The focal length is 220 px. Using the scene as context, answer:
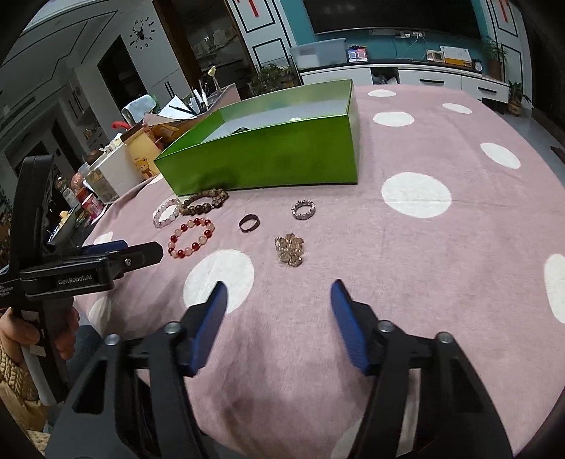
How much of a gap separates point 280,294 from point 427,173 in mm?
195

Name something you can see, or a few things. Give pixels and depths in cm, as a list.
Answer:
- brooch (289, 249): 16.4 cm

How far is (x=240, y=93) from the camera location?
329.0cm

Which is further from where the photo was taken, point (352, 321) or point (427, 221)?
point (427, 221)

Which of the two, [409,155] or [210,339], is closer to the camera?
[210,339]

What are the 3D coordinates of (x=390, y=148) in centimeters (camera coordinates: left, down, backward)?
(-14.1, -10.2, -23.9)

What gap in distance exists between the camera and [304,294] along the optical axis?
0.15m

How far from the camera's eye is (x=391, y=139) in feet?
0.83

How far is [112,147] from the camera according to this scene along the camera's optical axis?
0.56 meters

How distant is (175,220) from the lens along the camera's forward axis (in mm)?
275

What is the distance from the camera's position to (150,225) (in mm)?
292

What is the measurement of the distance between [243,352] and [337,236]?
0.11 metres

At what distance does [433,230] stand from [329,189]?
112 mm

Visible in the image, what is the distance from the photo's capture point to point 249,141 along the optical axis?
0.21 metres

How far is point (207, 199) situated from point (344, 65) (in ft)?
5.91

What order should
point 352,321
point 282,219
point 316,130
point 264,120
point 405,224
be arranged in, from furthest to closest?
point 264,120 > point 282,219 > point 316,130 > point 405,224 > point 352,321

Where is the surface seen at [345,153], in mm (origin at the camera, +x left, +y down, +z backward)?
(-62, -71, -188)

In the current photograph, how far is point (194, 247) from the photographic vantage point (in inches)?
8.49
